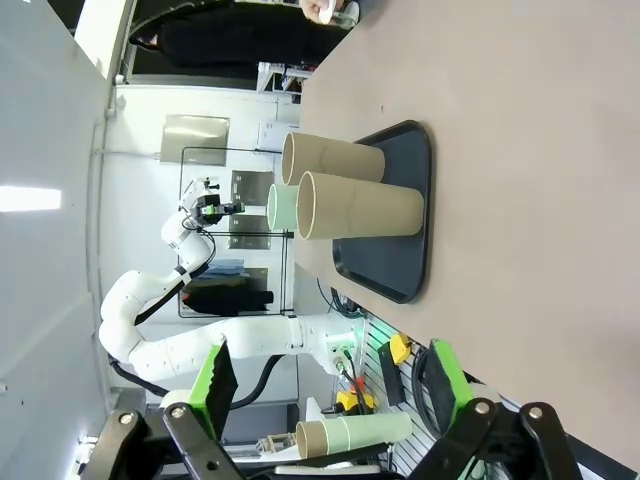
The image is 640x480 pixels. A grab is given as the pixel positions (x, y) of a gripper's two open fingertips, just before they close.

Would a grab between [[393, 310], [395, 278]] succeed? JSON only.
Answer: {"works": true}

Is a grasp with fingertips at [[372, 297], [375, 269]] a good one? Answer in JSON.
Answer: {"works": false, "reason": "off_balance"}

